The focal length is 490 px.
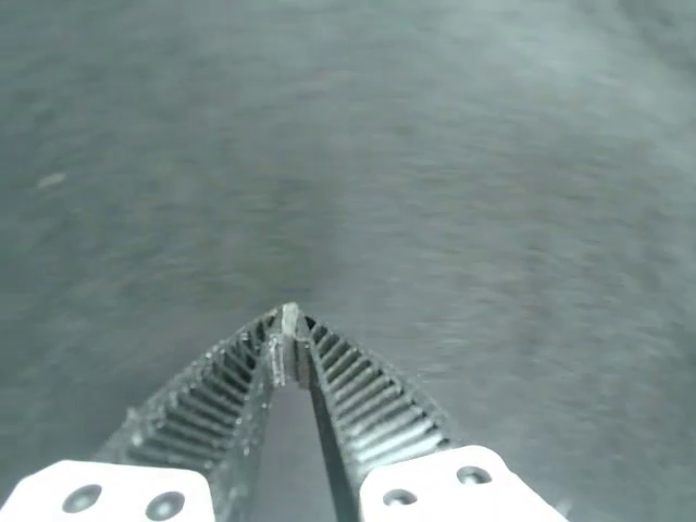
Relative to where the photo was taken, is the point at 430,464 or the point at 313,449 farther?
the point at 313,449

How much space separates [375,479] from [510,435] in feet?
0.254

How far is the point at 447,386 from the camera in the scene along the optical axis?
0.134 m

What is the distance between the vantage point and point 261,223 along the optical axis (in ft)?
0.405

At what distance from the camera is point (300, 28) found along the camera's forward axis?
0.119m

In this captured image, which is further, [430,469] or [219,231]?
[219,231]

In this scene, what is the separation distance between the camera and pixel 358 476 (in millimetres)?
77

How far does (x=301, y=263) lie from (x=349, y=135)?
0.034 m

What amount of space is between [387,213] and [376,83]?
0.106 feet

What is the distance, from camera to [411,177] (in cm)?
12.6

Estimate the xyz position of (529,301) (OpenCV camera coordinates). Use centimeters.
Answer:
(5.1, 1.3, 13.3)

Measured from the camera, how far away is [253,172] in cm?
12.2

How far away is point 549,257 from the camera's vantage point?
13.2 centimetres

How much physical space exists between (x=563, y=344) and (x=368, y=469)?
0.268 feet

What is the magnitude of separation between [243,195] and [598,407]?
114mm

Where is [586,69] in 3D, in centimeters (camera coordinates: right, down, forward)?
(6.4, -4.7, 12.8)

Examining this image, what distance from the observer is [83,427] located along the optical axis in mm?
125

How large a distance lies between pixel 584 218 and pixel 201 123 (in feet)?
0.334

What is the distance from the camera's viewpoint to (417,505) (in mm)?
70

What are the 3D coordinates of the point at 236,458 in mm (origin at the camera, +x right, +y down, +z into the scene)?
(-17, 34, 82)
